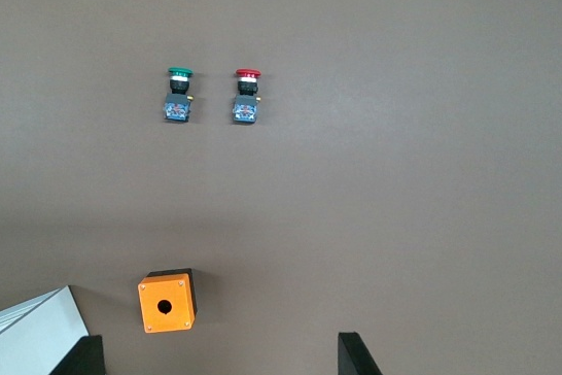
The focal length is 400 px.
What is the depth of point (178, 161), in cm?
63.8
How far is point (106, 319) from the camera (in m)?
0.669
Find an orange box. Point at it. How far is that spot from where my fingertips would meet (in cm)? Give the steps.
Where the fingertips would meet: at (221, 339), depth ≈ 16.4 cm
Orange box: at (168, 305), depth ≈ 60.9 cm
Forward = object depth − fingertip depth = 60.9 − 16.4 = 44.5 cm
Right of the fingertips ≈ -11.0 cm
Down from the fingertips ≈ 11.0 cm
Distance = √(forward² + right² + down²) = √(44.5² + (-11.0)² + 11.0²) = 47.1 cm
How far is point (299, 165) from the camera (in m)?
0.633
